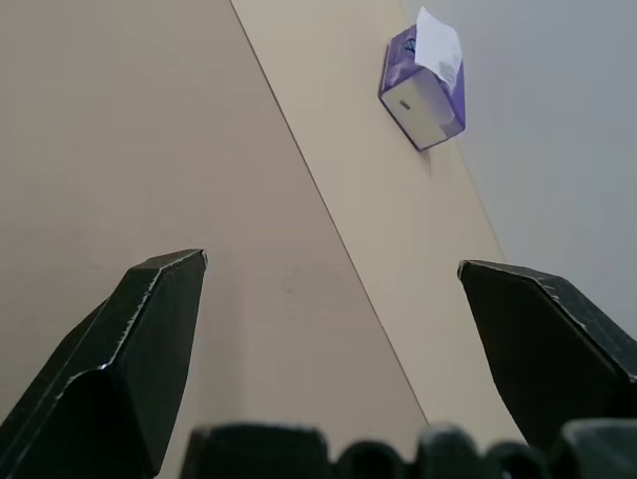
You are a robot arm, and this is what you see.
The distance from the camera to the spot at pixel (x=526, y=422) is 7.5cm.
The distance from the camera to the spot at pixel (x=356, y=265) is 31.4cm.
The distance from the camera to the spot at pixel (x=374, y=94) is 44.4cm.
The distance from the camera to the spot at pixel (x=156, y=426) is 6.7cm.
